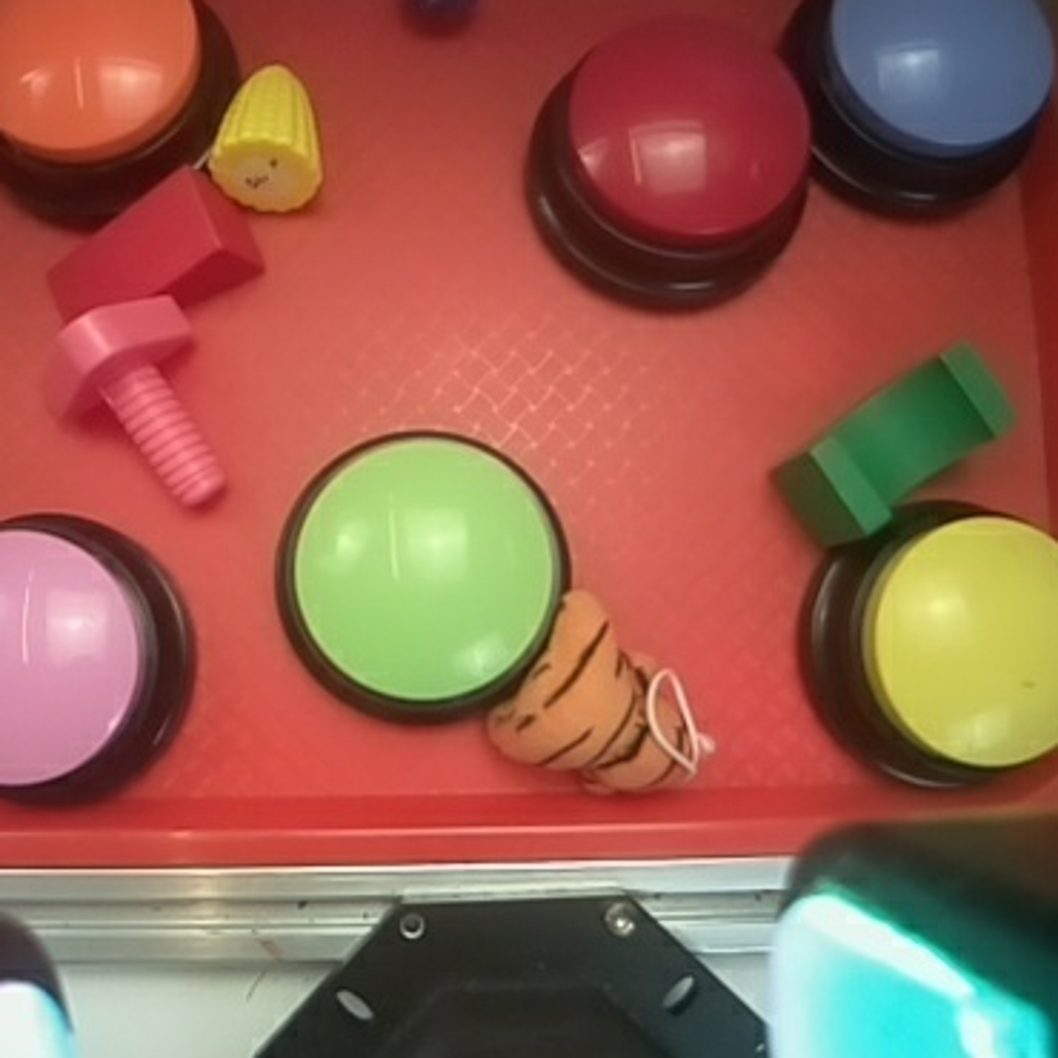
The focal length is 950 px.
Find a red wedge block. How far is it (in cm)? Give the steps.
Pixel: (155, 244)
Edges: (55, 294), (238, 214)
Size in pixels = sqrt((238 - 55)^2 + (294 - 214)^2) = 200 px
True size: about 6.4 cm
Distance = focal length * true size / size in pixels = 950 * 6.4 / 200 = 30.4 cm
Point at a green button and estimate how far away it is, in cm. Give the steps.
Pixel: (424, 567)
Edges: (340, 696), (501, 456)
Size in pixels = sqrt((501 - 340)^2 + (696 - 456)^2) = 289 px
True size: about 8.2 cm
Distance = focal length * true size / size in pixels = 950 * 8.2 / 289 = 27.0 cm
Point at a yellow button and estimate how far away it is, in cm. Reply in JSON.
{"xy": [987, 641], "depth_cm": 26.0}
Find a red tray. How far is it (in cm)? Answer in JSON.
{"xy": [481, 373], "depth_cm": 29.6}
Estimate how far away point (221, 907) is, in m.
0.285
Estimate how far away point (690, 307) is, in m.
0.298
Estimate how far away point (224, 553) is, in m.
0.291
